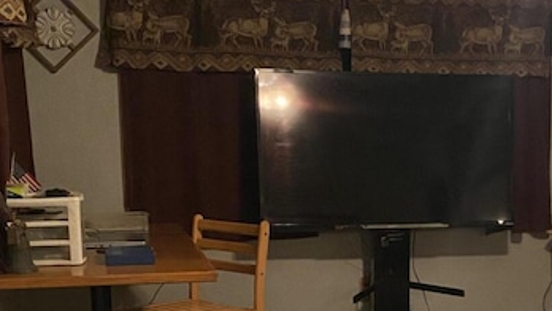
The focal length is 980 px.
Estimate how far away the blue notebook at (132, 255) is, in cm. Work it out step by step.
Edges: (103, 255), (154, 253)
Physical size ≈ 18.9 cm
Apparent size = √((154 − 103)² + (255 − 253)²) = 51 px
Depth = focal length × physical size / apparent size = 980 × 18.9 / 51 = 363.2 cm
